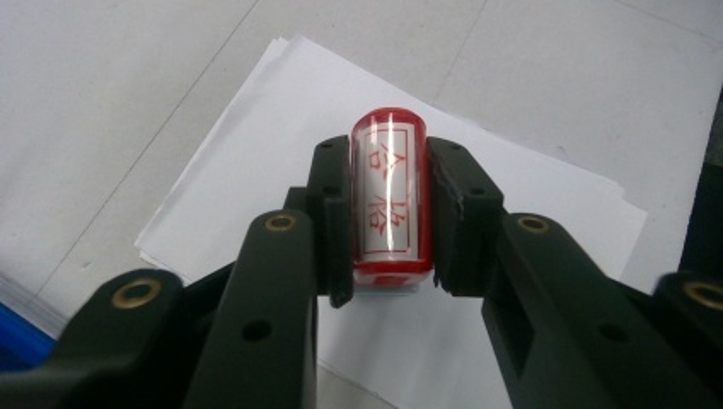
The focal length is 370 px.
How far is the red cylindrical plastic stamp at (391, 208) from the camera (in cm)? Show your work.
Physical span: about 5.0 cm
Endpoints: (389, 108), (393, 285)
Apparent span = sqrt((393 - 389)^2 + (285 - 108)^2) = 177 px
Distance from the camera = focal length * physical span / apparent span = 370 * 5.0 / 177 = 10.5 cm
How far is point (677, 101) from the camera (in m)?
0.159
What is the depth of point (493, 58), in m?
0.161
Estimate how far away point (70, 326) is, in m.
0.054
